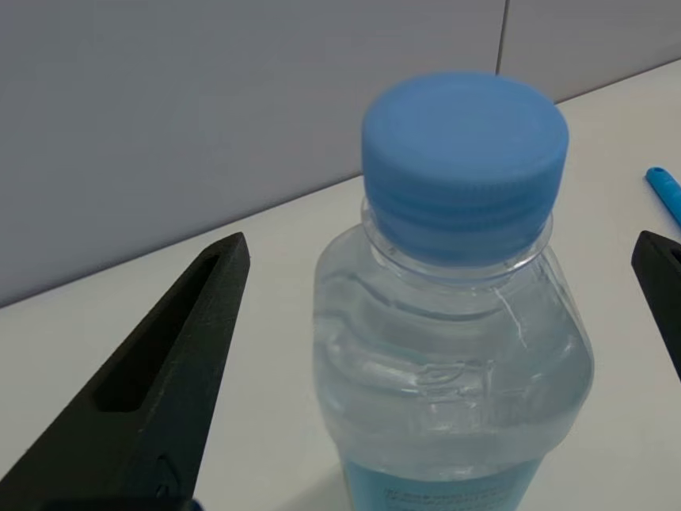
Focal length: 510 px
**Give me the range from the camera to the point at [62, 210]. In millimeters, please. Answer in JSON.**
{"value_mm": 280}

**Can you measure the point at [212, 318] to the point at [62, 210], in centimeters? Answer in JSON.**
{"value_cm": 21.7}

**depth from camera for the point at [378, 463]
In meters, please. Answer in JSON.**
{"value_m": 0.104}

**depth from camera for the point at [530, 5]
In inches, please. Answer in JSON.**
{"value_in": 12.9}

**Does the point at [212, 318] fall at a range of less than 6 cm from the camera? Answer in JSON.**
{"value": false}

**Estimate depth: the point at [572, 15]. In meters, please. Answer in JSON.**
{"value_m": 0.348}

